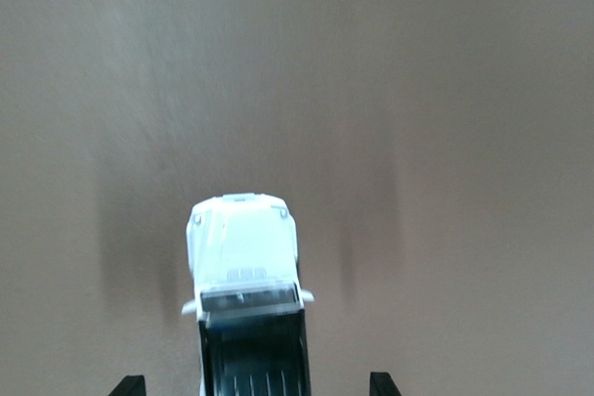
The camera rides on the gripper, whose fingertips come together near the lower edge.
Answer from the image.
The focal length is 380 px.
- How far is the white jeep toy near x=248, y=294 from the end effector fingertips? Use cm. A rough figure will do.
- Around 5 cm.
